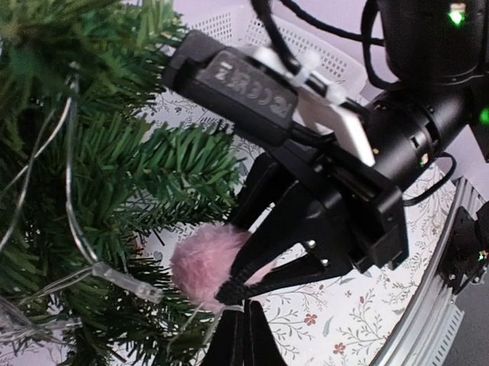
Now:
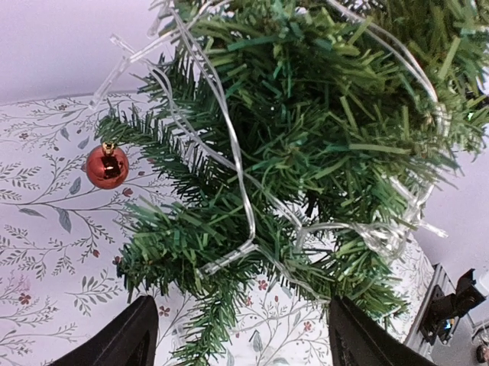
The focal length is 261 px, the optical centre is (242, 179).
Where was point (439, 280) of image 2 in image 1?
[464, 198]
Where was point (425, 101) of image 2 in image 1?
moved
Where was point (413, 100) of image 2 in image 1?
moved
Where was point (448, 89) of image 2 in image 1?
moved
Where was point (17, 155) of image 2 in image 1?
out of view
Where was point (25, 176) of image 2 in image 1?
out of view
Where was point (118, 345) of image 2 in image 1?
on the gripper
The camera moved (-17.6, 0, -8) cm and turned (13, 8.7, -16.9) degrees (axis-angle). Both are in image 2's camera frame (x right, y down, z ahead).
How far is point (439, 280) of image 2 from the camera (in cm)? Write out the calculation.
In image 1: (464, 198)
Lens distortion: too large to triangulate
Depth by eye ≈ 58.0 cm
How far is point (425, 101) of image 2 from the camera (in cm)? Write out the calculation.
In image 1: it moved, so can't triangulate
Depth by eye ≈ 7.5 cm
